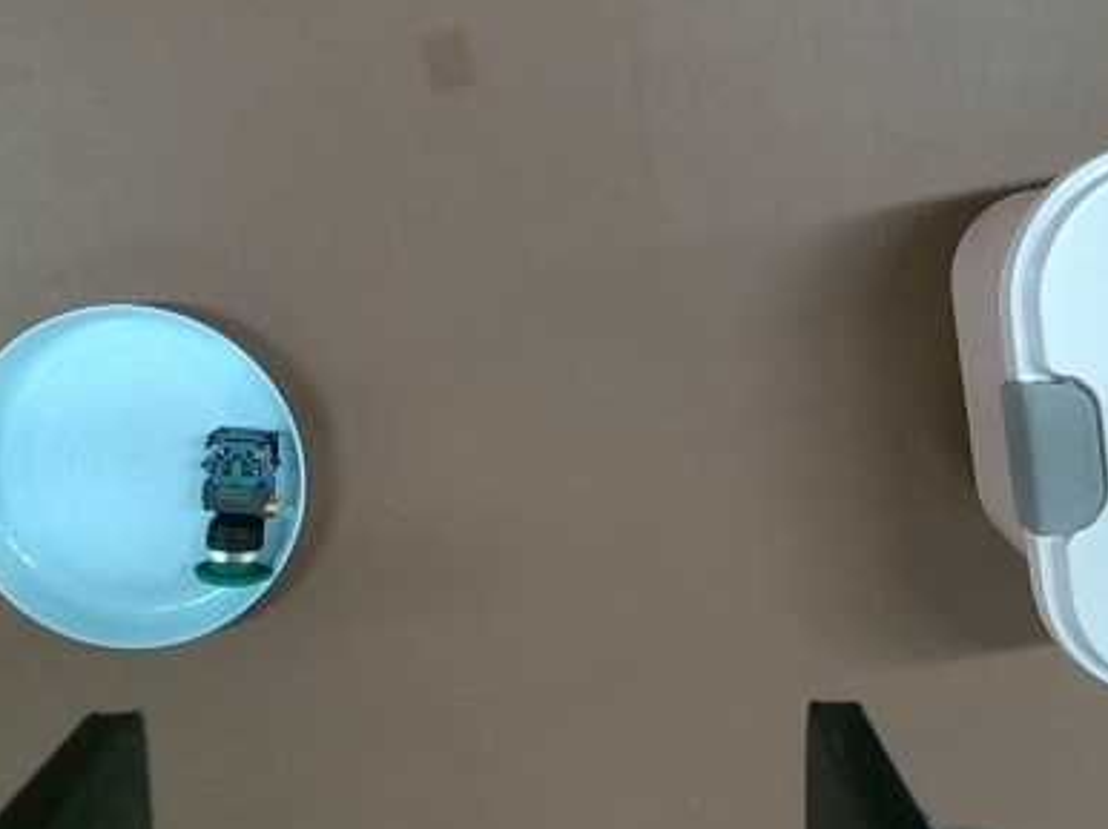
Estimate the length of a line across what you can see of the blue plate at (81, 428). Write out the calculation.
True span ≈ 18.3 cm
Edges: (126, 305), (126, 646)
Span in the image = 646 − 305 = 341 px
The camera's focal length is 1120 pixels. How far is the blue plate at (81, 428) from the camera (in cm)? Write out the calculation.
Depth = focal length × true span / span in the image = 1120 × 18.3 / 341 = 60.1 cm
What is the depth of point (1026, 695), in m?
0.625
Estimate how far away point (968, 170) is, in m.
0.588
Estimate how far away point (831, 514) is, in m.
0.610
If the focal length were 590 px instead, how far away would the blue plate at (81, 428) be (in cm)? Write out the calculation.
Depth = focal length × true span / span in the image = 590 × 18.3 / 341 = 31.7 cm
